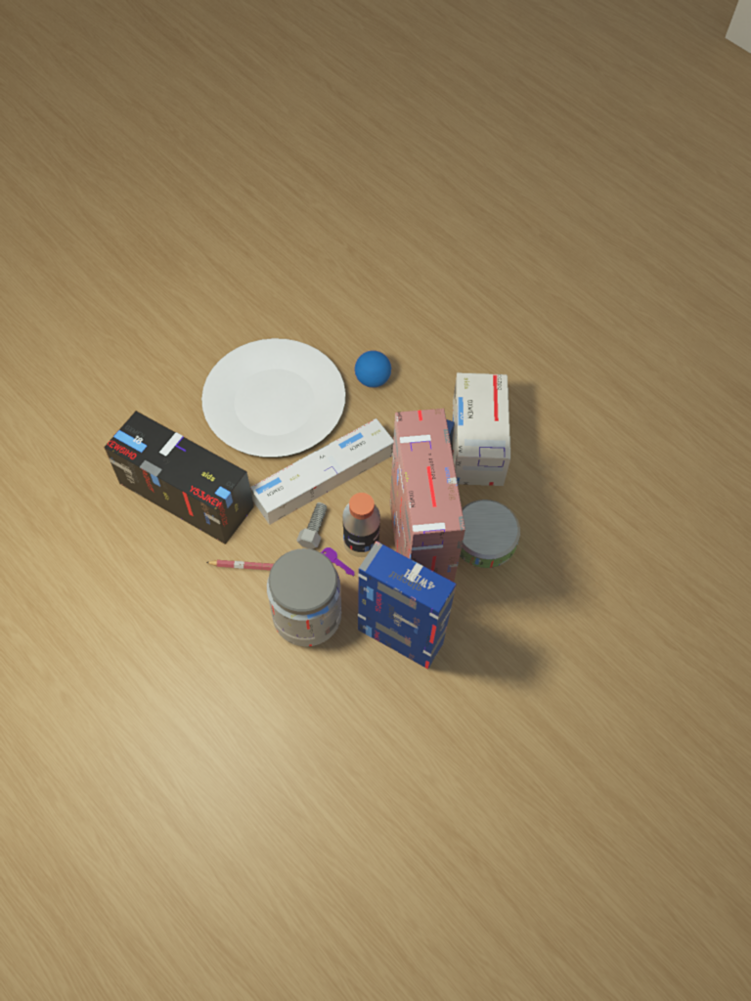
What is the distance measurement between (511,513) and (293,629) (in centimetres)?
31.9

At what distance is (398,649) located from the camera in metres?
1.18

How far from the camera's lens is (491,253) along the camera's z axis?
150.6cm

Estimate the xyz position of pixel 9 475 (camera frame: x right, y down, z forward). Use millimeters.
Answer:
(-488, -33, 1303)

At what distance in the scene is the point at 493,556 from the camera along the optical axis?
122.1cm

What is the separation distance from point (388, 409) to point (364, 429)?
0.248 ft

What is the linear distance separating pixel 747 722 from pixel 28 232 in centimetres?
124.1

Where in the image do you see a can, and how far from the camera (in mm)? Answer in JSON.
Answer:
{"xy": [489, 534], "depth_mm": 1234}

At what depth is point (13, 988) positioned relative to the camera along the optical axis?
101.1 cm

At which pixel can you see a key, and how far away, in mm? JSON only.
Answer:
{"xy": [336, 561], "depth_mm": 1248}

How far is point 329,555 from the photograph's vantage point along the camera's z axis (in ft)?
4.10

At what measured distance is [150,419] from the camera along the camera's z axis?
4.056 ft

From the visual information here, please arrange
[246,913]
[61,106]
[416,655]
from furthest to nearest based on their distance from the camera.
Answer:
[61,106] > [416,655] > [246,913]

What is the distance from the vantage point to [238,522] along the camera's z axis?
4.135 feet

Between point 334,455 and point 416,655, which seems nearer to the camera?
point 416,655

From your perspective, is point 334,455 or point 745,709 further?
point 334,455

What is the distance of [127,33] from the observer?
1.74m

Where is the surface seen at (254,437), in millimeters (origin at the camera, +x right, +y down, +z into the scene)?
(-164, -86, 1329)

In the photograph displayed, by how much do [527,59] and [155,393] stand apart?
3.033ft
